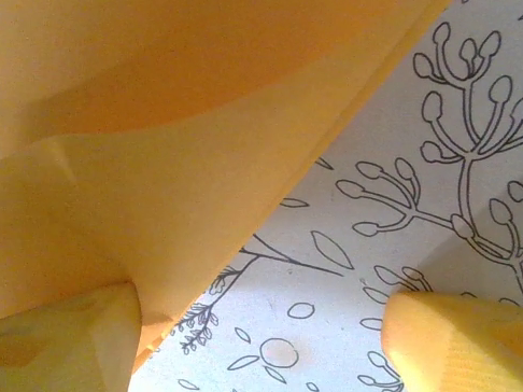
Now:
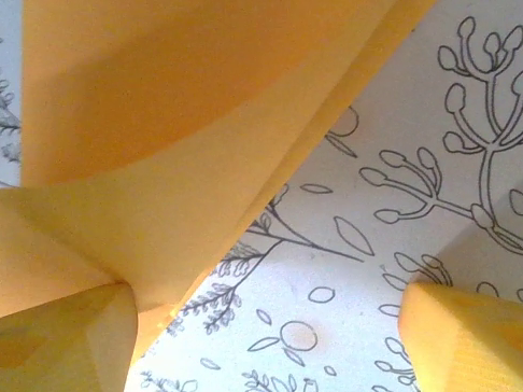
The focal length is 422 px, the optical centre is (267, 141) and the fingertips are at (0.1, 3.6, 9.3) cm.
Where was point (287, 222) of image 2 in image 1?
[263, 237]
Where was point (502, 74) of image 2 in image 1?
[478, 81]
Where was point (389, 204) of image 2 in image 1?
[367, 216]
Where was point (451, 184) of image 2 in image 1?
[430, 195]
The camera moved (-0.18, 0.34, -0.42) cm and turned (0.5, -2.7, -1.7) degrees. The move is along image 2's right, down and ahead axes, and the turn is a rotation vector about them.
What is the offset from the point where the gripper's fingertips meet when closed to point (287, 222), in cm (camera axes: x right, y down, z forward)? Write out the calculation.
Match in image 1: (263, 237)
Lens distortion: small
Corrected for the turn = (263, 237) rotated by (-0.5, 2.7, 1.7) degrees = (280, 241)
Parallax in y = 241 − 222 = 19 px
Pixels from centre = 241 − 141 = 100 px
Depth = (focal length × move down − pixels from centre × move ahead) / parallax = (422 × 0.34 − 100 × (-0.42)) / 19 = (143.48 − (-42)) / 19 = 185.48 / 19 = 9.8 cm
Right of the camera = (x − centre x) × depth / focal length = (287 − 267) × 9.8 / 422 = 0.5 cm
Down from the camera = (y − centre y) × depth / focal length = (222 − 141) × 9.8 / 422 = 1.9 cm
From the fingertips = (right, down, depth) − fingertips = (0.5, 1.9, 9.8) − (0.1, 3.6, 9.3) = (0.4, -1.7, 0.5) cm
Would closing now pinch that exact spot? maybe
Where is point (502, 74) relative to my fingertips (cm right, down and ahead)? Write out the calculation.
Match in image 1: (478, 81)
Lens distortion: small
Corrected for the turn = (478, 81) rotated by (-0.5, 2.7, 1.7) degrees = (505, 90)
Parallax in y = 90 − 74 = 16 px
Pixels from centre = 90 − 141 = -51 px
Depth = (focal length × move down − pixels from centre × move ahead) / parallax = (422 × 0.34 − (-51) × (-0.42)) / 16 = (143.48 − 21.42) / 16 = 122.06 / 16 = 7.6 cm
Right of the camera = (x − centre x) × depth / focal length = (502 − 267) × 7.6 / 422 = 4.2 cm
Down from the camera = (y − centre y) × depth / focal length = (74 − 141) × 7.6 / 422 = -1.2 cm
From the fingertips = (right, down, depth) − fingertips = (4.2, -1.2, 7.6) − (0.1, 3.6, 9.3) = (4.1, -4.8, -1.7) cm
Would closing now pinch that exact spot? no
